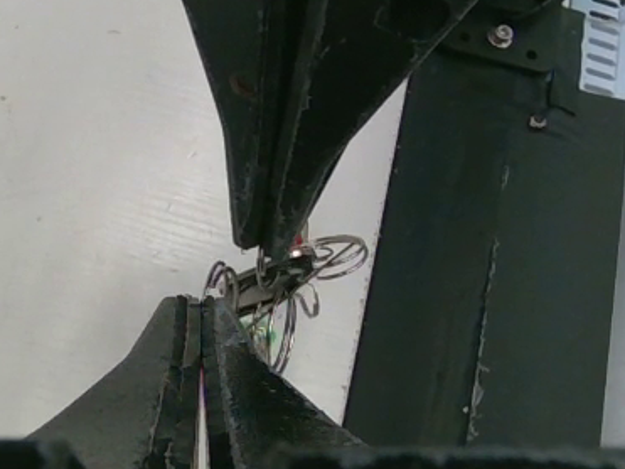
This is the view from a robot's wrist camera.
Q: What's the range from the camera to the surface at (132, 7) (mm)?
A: roughly 408 millimeters
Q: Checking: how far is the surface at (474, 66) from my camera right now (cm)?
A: roughly 43.6 centimeters
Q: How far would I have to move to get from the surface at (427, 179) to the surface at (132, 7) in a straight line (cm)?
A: roughly 19.2 centimeters
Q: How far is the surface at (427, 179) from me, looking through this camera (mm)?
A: roughly 410 millimeters
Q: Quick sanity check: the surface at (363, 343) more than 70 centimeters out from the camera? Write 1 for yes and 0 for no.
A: 0
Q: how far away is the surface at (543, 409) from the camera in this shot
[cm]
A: roughly 38.5 centimeters
